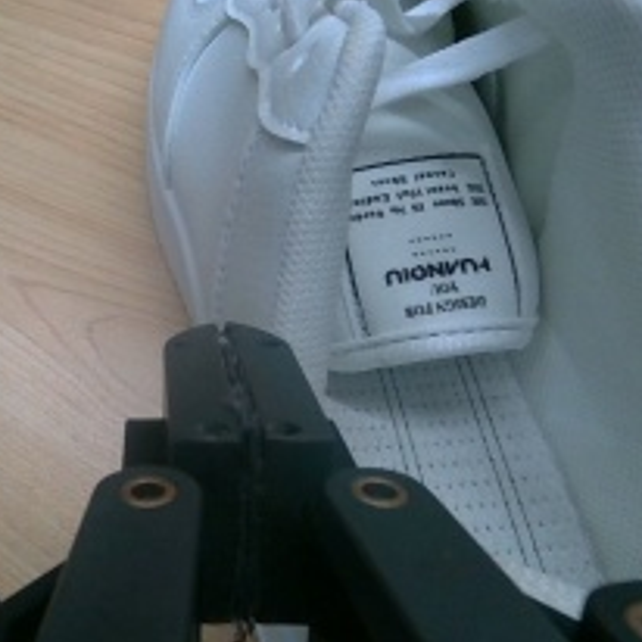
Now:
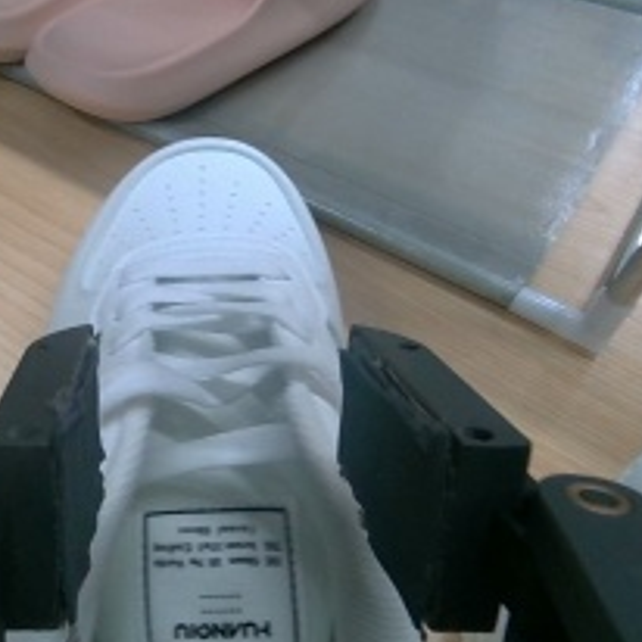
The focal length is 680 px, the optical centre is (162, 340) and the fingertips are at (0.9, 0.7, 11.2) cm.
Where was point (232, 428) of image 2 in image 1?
[435, 49]
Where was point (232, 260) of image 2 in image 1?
out of view
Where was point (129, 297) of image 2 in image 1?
out of view
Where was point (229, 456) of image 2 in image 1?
[433, 80]
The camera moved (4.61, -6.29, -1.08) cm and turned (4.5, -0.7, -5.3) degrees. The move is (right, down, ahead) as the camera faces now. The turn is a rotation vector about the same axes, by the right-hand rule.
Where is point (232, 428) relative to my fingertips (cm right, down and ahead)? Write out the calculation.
Same point in image 1: (435, 49)
Lens distortion: small
Without the rotation = (435, 49) rotated by (-4.5, 0.7, 5.3) degrees = (460, 135)
Shift in y = 135 − 428 = -293 px
Pixels from centre = 135 − 340 = -205 px
Depth = (focal length × move down − pixels from centre × move ahead) / shift = (680 × (-6.29) − (-205) × (-1.08)) / (-293) = (-4277.2 − 221.4) / (-293) = -4498.6 / (-293) = 15.4 cm
Right of the camera = (x − centre x) × depth / focal length = (232 − 162) × 15.4 / 680 = 1.6 cm
Down from the camera = (y − centre y) × depth / focal length = (428 − 340) × 15.4 / 680 = 2.0 cm
Offset = (right, down, depth) − fingertips = (1.6, 2.0, 15.4) − (0.9, 0.7, 11.2) = (0.7, 1.3, 4.2) cm
If I closed now, would that point be between the fingertips? no
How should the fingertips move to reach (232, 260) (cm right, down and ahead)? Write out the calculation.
Same point in image 1: out of view, so can't triangulate
Depth ≈ 19.4 cm
Right of the camera = (x − centre x) × depth / focal length = (232 − 162) × 19.4 / 680 = 2.0 cm
Down from the camera = (y − centre y) × depth / focal length = (260 − 340) × 19.4 / 680 = -2.3 cm
Offset = (right, down, depth) − fingertips = (2.0, -2.3, 19.4) − (0.9, 0.7, 11.2) = (1.1, -3.0, 8.2) cm
If I closed now, would that point be between the fingertips? no
